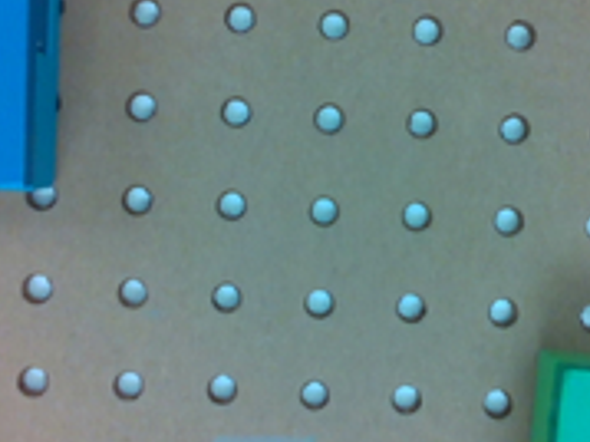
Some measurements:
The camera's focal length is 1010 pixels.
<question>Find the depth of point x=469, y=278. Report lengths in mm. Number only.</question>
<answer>274</answer>
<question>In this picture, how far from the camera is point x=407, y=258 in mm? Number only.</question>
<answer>275</answer>
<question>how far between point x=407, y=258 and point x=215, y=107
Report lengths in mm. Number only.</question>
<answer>66</answer>
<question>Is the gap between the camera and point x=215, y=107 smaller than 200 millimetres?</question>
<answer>No</answer>
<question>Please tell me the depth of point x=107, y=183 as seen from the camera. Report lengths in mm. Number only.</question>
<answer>277</answer>
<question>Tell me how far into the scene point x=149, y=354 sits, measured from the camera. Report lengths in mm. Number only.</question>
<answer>279</answer>
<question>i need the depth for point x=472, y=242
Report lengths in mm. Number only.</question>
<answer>274</answer>
